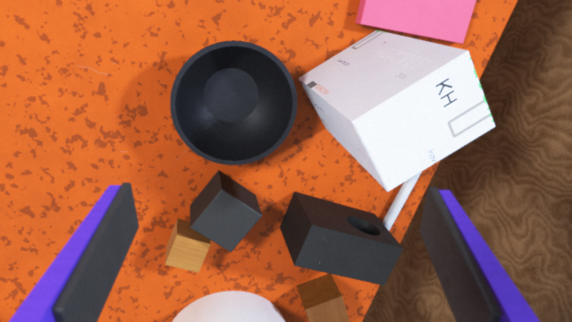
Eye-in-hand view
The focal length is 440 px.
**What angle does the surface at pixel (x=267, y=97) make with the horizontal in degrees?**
43

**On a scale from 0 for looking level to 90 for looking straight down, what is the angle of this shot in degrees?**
66

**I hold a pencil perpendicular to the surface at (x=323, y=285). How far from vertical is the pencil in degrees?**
90

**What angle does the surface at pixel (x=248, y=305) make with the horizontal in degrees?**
83

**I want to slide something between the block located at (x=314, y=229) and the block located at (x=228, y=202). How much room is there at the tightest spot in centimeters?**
3

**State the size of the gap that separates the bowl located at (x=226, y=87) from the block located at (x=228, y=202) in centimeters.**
2

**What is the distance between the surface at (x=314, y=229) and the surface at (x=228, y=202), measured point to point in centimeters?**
6

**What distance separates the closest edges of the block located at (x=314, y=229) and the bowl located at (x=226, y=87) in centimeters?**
5

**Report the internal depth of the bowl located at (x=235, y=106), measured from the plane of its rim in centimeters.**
3

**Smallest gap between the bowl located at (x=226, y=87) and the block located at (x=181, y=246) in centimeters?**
7

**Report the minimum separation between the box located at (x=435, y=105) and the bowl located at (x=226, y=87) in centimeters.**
1

